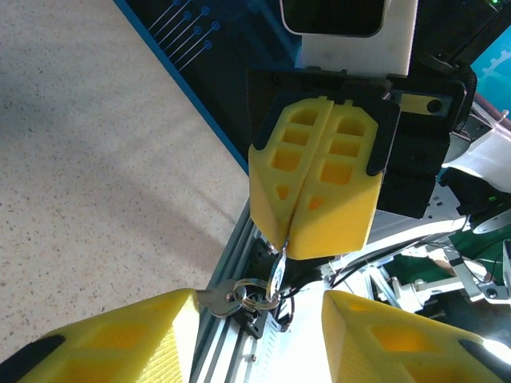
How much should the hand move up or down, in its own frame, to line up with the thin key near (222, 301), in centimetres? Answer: The gripper should go 26.7 cm down.
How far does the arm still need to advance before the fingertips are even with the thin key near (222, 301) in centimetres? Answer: 25.3 cm ahead.
